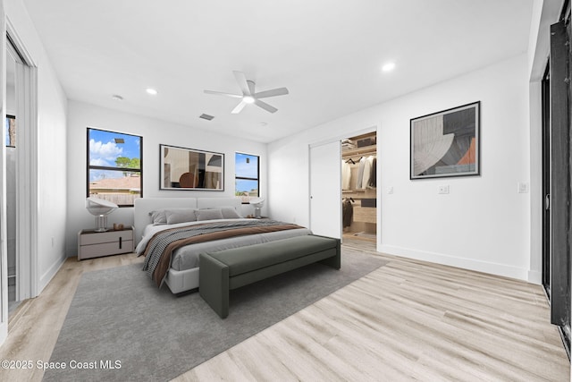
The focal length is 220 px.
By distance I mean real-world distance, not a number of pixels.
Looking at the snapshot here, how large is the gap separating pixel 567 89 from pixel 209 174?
5.30 m

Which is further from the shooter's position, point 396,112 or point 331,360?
point 396,112

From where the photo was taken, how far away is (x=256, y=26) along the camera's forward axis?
83.5 inches

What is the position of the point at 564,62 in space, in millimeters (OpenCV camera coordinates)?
(1839, -850, 1479)

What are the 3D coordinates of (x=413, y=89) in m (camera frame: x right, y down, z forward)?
(1.94, -1.54, 3.41)

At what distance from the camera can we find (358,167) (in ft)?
18.9

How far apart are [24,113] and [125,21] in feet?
4.32

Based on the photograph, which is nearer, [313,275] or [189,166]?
[313,275]

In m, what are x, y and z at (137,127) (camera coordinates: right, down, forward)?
(-2.89, -1.23, 4.35)

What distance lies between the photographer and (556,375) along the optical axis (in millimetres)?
1212

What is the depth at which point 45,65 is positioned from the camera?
96.3 inches

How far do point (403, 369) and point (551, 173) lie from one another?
1664 mm

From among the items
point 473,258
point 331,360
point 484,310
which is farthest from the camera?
point 473,258

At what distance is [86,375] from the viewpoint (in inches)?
47.9

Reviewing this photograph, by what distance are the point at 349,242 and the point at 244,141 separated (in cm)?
368

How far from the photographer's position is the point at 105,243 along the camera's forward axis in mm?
3588

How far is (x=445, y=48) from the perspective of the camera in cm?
247

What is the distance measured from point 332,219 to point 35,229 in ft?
14.4

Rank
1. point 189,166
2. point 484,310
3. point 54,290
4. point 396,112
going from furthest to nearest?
point 189,166
point 396,112
point 54,290
point 484,310

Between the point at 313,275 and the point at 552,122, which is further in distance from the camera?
the point at 313,275

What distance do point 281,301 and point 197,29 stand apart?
270 centimetres

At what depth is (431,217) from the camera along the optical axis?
3.29 m

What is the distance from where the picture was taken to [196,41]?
2.31 meters
